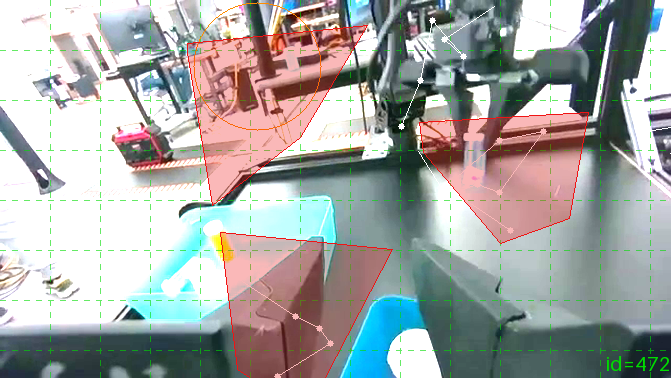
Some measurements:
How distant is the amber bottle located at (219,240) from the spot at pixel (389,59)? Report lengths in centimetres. around 41 cm
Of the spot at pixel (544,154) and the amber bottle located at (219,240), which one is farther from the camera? the spot at pixel (544,154)
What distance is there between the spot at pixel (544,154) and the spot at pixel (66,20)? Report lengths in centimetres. around 625 cm
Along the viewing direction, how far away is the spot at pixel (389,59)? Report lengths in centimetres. around 58 cm
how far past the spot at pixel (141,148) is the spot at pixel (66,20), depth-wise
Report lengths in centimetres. around 126 cm
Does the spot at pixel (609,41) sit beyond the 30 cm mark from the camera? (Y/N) Y
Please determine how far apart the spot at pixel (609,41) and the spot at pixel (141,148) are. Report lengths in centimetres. around 376 cm
